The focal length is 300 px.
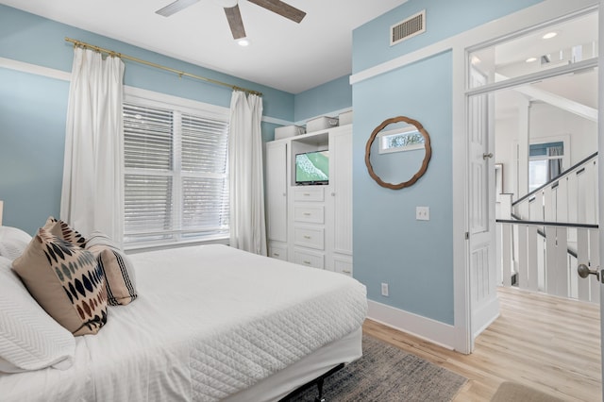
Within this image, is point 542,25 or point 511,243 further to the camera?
point 511,243

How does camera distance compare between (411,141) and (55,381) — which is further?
(411,141)

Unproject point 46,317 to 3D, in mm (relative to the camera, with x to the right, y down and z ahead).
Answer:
(-856, 391, 995)

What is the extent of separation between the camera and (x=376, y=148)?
286 centimetres

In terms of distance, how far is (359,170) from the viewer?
9.95 feet

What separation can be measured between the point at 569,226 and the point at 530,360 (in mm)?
1960

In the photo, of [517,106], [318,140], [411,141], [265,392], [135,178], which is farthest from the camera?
[517,106]

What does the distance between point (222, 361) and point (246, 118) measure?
3474mm

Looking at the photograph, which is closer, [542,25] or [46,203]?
[542,25]

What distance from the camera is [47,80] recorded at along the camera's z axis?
2.76 m

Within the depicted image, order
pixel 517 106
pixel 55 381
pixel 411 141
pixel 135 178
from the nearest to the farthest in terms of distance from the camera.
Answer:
pixel 55 381, pixel 411 141, pixel 135 178, pixel 517 106

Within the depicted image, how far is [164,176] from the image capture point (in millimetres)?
3568

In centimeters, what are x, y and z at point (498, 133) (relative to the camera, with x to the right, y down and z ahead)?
(464, -159, 700)

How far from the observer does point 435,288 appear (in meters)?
2.41

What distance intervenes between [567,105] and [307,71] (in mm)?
4072

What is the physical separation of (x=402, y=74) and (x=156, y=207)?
3001 millimetres

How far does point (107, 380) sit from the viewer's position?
3.02 feet

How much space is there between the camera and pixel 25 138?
265 cm

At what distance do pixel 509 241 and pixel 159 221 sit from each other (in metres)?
4.39

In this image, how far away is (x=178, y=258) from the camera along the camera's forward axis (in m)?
2.44

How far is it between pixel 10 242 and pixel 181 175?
2.29m

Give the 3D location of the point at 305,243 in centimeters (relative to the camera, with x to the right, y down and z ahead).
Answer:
(4, 56, 386)

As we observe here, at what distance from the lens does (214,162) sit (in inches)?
156
